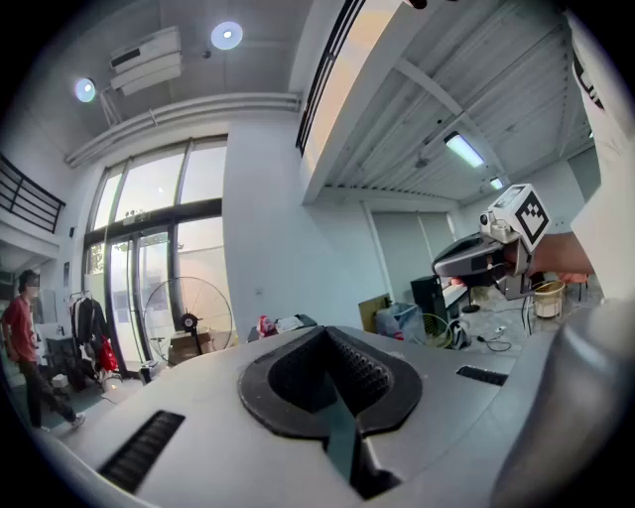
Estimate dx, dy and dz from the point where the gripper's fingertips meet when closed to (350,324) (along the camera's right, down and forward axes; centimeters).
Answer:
(43.5, 100.5, 197.1)

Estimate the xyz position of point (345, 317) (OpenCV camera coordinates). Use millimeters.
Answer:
(365, 930, 2087)

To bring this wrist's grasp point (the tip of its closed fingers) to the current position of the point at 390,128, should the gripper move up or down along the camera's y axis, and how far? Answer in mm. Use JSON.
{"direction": "up", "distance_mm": 1467}

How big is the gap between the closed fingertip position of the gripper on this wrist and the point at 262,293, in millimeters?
1907

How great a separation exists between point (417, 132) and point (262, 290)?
9.047ft

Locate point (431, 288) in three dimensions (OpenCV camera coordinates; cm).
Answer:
(187.0, 58.7, 218.3)

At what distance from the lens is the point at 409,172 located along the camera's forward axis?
7.154 feet

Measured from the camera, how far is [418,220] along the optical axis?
11.000 feet

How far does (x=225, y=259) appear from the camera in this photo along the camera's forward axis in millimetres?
1737

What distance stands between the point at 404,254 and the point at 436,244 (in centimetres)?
142.7

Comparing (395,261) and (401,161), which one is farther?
(395,261)

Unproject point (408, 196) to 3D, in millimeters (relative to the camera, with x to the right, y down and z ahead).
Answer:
(1940, -1264, 2946)

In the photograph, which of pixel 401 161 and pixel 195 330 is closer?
pixel 195 330

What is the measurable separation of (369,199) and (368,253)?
100.3cm

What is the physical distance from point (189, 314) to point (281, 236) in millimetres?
1418

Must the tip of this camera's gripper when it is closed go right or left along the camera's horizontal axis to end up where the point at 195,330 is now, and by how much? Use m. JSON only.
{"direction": "left", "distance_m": 1.109}

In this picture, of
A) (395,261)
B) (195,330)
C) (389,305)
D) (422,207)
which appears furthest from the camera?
(422,207)

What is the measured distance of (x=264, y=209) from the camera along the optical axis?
2.04 m

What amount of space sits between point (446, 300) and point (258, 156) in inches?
206.01

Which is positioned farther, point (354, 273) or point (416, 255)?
point (416, 255)

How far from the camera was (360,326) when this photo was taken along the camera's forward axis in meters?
2.12

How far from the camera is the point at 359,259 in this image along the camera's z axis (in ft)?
7.77

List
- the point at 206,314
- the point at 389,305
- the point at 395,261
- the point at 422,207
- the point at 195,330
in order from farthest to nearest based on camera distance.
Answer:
the point at 422,207 > the point at 395,261 > the point at 389,305 > the point at 206,314 > the point at 195,330

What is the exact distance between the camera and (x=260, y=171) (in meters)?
2.15

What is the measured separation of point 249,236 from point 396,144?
2.26 metres

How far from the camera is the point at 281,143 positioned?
7.859ft

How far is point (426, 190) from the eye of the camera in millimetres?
3013
